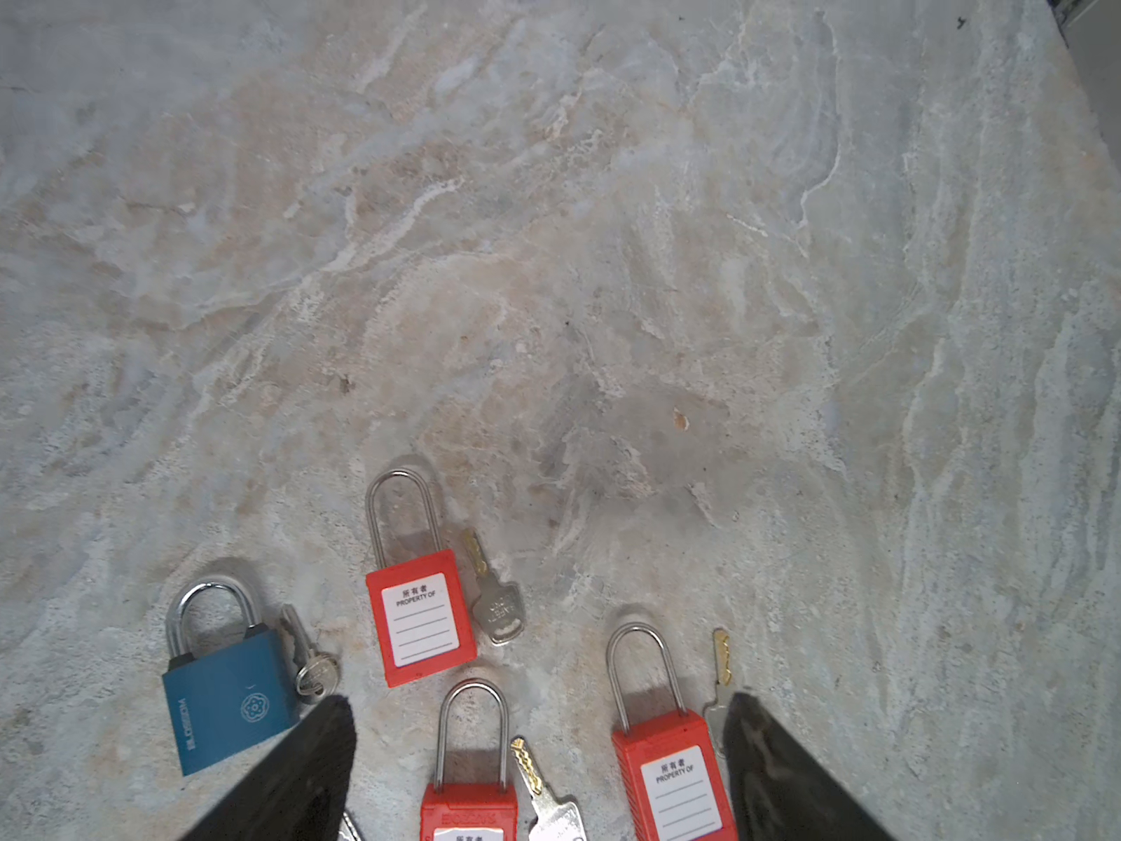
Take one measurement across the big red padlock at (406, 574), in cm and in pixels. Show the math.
Actual span ≈ 3.9 cm
Endpoints: (366, 584), (455, 563)
Span in pixels = √((455 - 366)² + (584 - 563)²) = 91 px
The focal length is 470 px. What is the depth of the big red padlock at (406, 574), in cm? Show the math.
Distance from the camera = focal length × actual span / span in pixels = 470 × 3.9 / 91 = 20.1 cm
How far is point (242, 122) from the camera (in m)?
0.27
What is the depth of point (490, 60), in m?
0.30
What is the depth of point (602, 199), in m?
0.28
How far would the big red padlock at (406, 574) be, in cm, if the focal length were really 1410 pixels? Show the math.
Distance from the camera = focal length × actual span / span in pixels = 1410 × 3.9 / 91 = 60.4 cm
